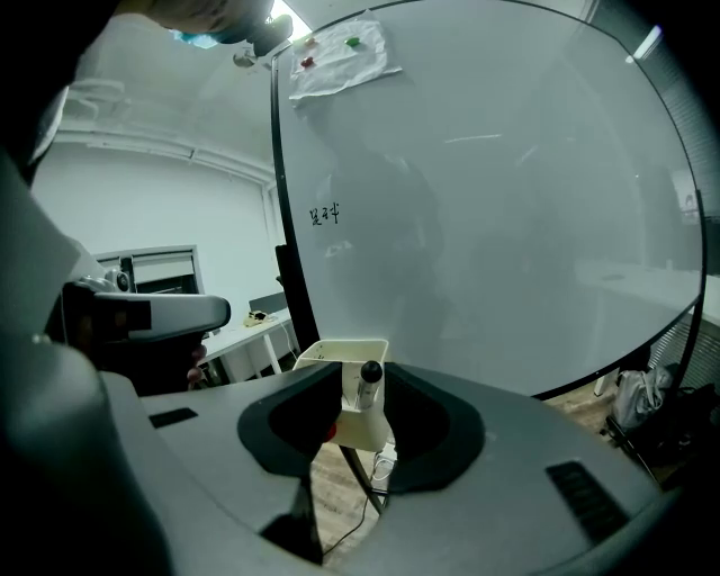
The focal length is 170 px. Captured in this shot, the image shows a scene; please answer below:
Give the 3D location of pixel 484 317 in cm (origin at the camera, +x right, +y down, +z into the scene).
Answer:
(15.5, 4.1, 18.4)

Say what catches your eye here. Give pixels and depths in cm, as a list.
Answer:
- tray (338, 344): 25.2 cm

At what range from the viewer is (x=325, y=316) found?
10.13 inches

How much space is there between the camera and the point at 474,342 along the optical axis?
0.192 meters

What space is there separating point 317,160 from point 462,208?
0.695ft

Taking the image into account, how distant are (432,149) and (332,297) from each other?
240 millimetres

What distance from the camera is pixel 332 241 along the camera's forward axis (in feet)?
0.762

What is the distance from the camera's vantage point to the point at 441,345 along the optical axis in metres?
0.207

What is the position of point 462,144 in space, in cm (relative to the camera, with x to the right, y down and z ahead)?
(12.6, -17.2, 15.5)

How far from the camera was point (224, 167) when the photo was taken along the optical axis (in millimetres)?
1603

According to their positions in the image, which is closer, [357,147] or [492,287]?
[492,287]

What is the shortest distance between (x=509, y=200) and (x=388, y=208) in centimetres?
14.8

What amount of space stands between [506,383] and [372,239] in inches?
11.17

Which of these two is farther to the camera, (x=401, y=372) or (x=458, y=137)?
(x=458, y=137)

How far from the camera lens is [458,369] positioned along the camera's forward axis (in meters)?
0.204

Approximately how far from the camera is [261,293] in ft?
7.094

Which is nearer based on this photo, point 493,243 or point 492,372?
point 493,243

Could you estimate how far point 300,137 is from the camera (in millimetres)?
219
